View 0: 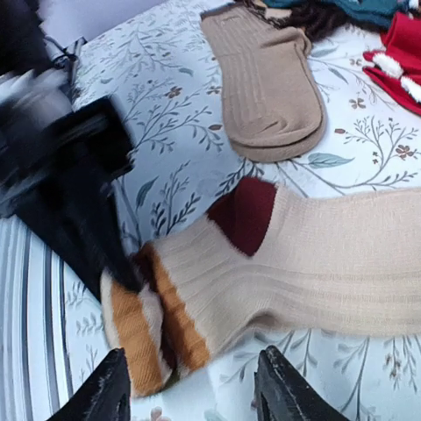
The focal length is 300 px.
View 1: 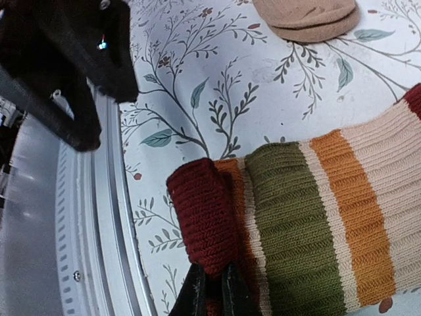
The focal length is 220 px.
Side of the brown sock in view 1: right.
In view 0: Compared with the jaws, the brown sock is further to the right in the image.
